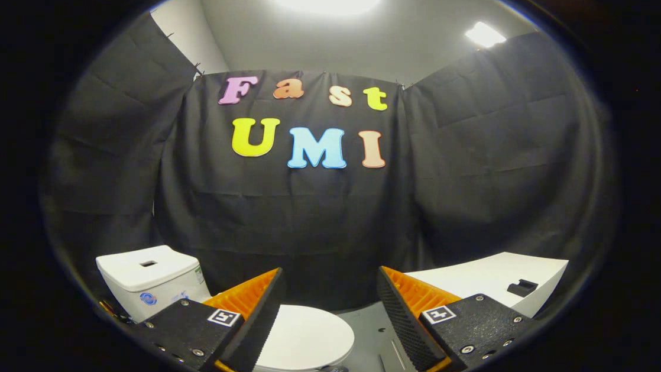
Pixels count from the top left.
camera to the spot at (274, 179) distance pls
Roughly is fine.
Answer:
112 cm
What's the depth of the spot at (328, 172) in this frame? Roughly is fine.
Answer:
118 cm
What distance is the spot at (178, 204) from the camera at? Roughly is fine.
Answer:
97 cm
How far is the spot at (360, 277) from where the picture was taken? Roughly is fine.
Answer:
109 cm
Estimate how far from the lens the spot at (298, 145) is. Roughly is fine.
Answer:
120 cm
Along the viewing direction, how far away is the spot at (445, 114)? Roughly is fine.
Answer:
103 cm
